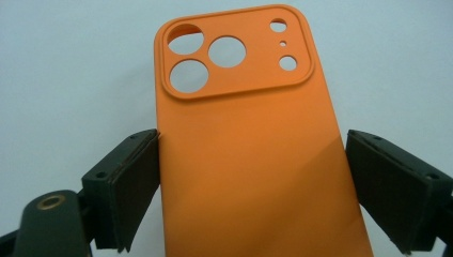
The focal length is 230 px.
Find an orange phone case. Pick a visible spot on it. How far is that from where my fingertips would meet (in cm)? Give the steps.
Where the fingertips would meet: pixel (246, 144), depth ≈ 11.4 cm
Orange phone case: pixel (260, 199), depth ≈ 7.9 cm
Ahead = object depth - fingertip depth = 7.9 - 11.4 = -3.5 cm
Right of the fingertips ≈ 0.2 cm
Down from the fingertips ≈ 1.7 cm
Total distance = √(ahead² + right² + down²) = √((-3.5)² + 0.2² + 1.7²) = 3.9 cm
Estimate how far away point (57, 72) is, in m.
0.18
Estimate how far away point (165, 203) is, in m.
0.08
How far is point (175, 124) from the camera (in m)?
0.09
